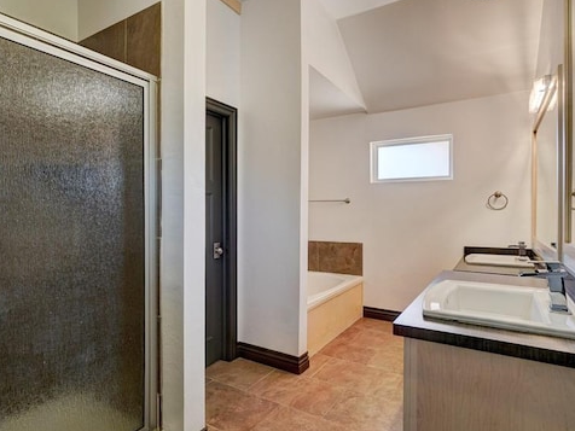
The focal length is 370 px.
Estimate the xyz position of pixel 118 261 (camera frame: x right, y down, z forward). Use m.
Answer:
(-0.74, 0.20, 1.65)

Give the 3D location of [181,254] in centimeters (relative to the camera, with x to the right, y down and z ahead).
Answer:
(-48, 18, 169)

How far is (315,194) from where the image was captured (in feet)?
13.8

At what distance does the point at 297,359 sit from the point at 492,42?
2.83m

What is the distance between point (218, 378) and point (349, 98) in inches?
103

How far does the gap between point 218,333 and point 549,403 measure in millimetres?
2228

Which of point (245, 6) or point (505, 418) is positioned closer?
point (505, 418)

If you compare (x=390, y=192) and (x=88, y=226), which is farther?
(x=390, y=192)

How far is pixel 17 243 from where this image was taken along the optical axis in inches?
52.8

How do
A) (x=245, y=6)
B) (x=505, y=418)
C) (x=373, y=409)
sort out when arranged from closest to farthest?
(x=505, y=418), (x=373, y=409), (x=245, y=6)

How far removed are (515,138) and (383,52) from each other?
1.37 m

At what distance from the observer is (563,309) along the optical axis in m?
1.24

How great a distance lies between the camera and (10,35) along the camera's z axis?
132 centimetres

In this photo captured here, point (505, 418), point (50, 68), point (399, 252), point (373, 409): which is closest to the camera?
point (505, 418)

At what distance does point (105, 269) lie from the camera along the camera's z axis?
1.60 meters

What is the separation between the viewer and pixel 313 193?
422 centimetres

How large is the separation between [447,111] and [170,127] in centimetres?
277

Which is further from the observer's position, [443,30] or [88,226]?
[443,30]

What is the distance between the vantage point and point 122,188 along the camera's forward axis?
65.3 inches

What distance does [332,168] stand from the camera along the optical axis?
4109mm

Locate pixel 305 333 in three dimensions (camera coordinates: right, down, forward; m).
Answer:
(0.13, 0.86, 2.67)

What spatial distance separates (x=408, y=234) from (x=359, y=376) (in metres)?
1.62

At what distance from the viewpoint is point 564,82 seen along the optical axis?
63.3 inches
